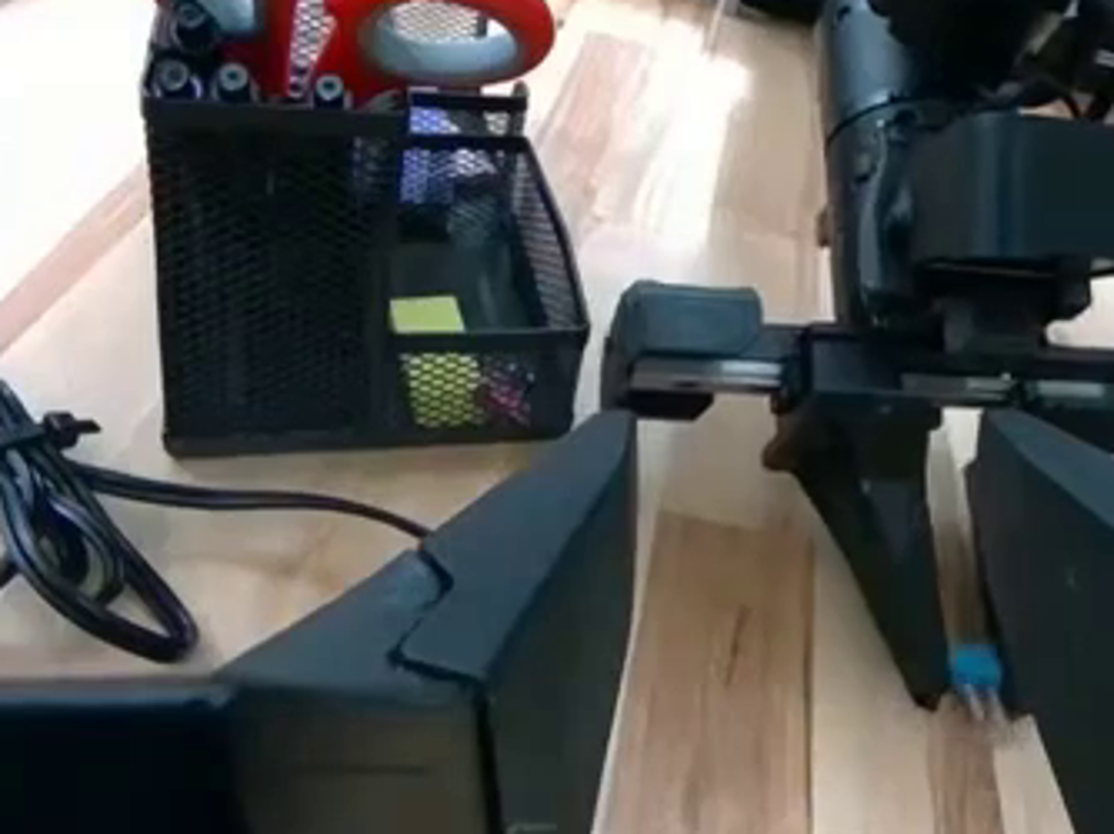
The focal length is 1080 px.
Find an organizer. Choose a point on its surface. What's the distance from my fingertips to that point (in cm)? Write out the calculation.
Where the fingertips would meet: at (824, 467), depth ≈ 11.0 cm
Organizer: at (365, 265), depth ≈ 25.3 cm
Ahead = object depth − fingertip depth = 25.3 − 11.0 = 14.3 cm
Right of the fingertips ≈ -9.4 cm
Down from the fingertips ≈ -2.2 cm
Distance = √(ahead² + right² + down²) = √(14.3² + (-9.4)² + (-2.2)²) = 17.3 cm
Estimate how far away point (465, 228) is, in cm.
36.7
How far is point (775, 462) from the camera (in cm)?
30.2
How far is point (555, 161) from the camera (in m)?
0.43
